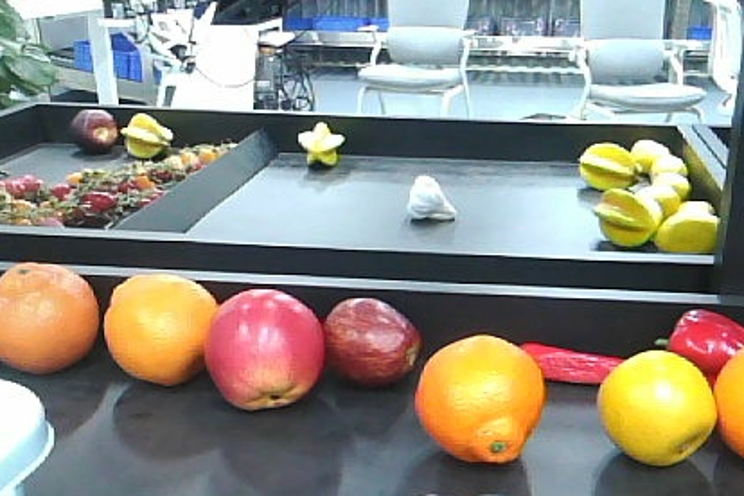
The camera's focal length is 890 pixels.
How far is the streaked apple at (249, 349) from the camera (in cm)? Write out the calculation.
Actual size ≈ 9.2 cm
Edges: (205, 356), (324, 339)
Apparent size = sqrt((324 - 205)^2 + (356 - 339)^2) = 120 px
Depth = focal length * actual size / apparent size = 890 * 9.2 / 120 = 68.2 cm
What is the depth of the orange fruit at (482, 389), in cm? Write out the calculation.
Actual size ≈ 8.8 cm
Edges: (451, 453), (506, 342)
Apparent size = sqrt((506 - 451)^2 + (453 - 342)^2) = 124 px
Depth = focal length * actual size / apparent size = 890 * 8.8 / 124 = 63.2 cm
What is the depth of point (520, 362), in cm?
63.0
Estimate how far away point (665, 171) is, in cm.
130.9
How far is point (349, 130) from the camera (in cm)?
151.7
